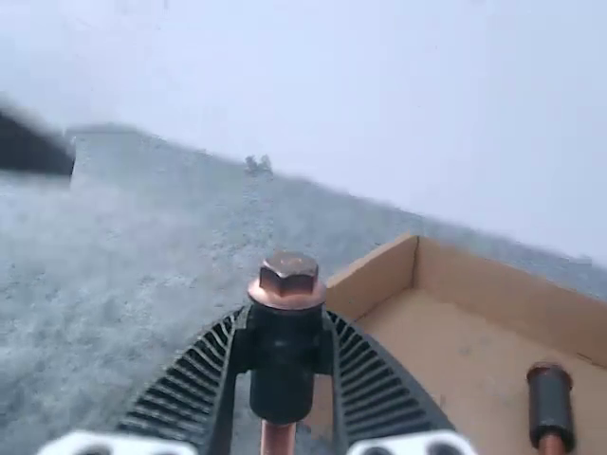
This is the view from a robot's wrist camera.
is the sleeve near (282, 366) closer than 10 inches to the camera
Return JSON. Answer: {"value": true}
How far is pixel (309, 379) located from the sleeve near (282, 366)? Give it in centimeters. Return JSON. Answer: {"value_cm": 1.1}
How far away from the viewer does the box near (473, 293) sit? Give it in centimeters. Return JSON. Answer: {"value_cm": 28.2}
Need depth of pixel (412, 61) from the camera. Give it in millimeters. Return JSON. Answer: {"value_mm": 406}
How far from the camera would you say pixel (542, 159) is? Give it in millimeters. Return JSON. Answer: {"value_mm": 374}
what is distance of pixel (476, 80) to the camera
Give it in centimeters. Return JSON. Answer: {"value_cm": 38.3}
